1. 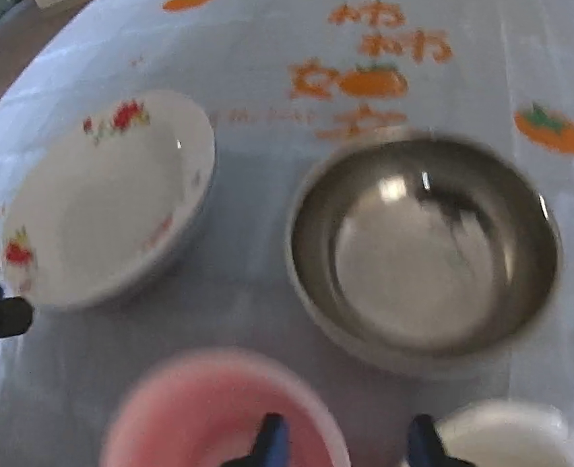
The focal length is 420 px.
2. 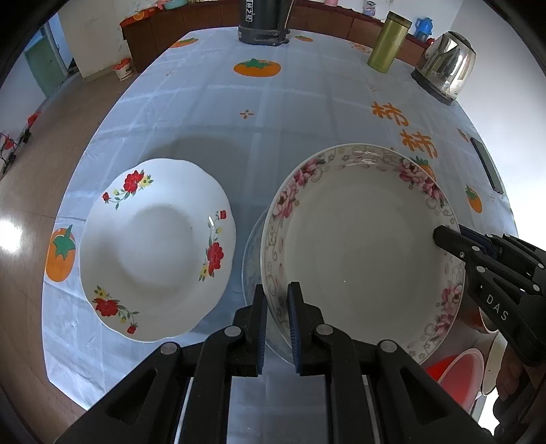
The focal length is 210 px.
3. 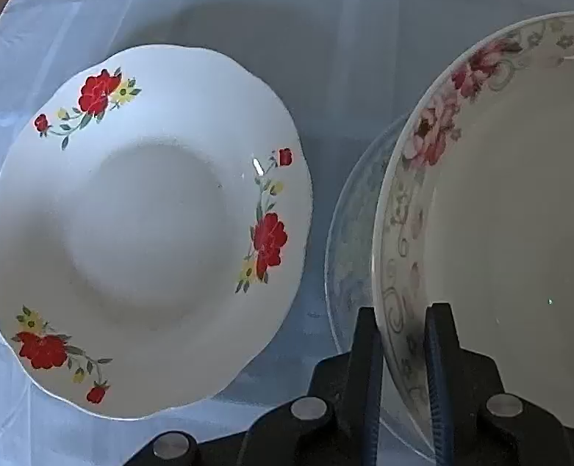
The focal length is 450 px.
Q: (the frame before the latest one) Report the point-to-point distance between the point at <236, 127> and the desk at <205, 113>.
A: approximately 6.2 cm
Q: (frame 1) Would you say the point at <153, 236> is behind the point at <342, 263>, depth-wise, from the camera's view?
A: yep
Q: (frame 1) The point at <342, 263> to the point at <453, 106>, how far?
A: approximately 18.1 cm
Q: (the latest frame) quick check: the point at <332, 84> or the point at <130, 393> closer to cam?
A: the point at <130, 393>
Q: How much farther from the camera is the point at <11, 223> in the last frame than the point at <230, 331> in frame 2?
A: 13.8 cm
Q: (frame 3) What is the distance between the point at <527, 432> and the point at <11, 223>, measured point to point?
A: approximately 24.6 cm
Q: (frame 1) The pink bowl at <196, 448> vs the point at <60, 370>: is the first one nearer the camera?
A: yep
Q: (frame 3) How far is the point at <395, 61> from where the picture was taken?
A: approximately 23.2 cm
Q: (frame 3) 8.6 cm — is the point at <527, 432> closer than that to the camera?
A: yep
